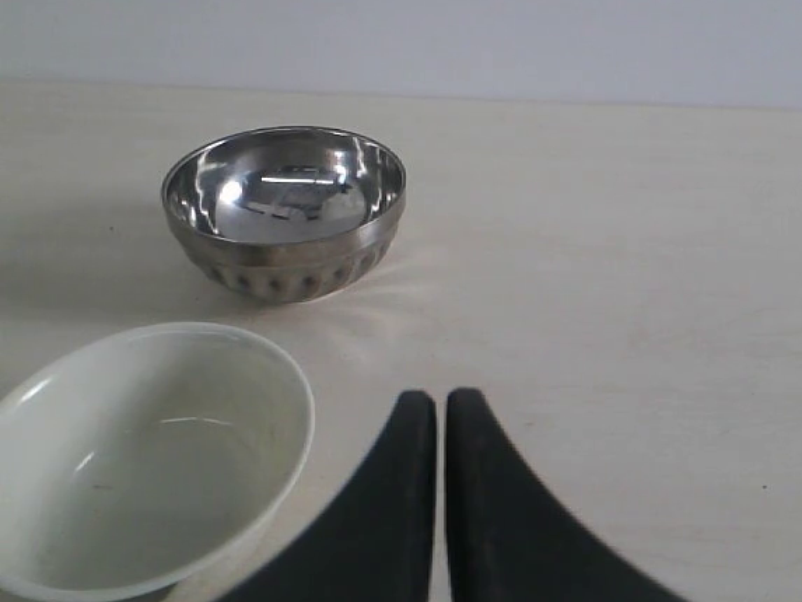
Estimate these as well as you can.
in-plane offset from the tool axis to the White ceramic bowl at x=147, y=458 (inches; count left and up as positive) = [5.1, -4.7]
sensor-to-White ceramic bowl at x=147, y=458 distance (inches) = 12.1
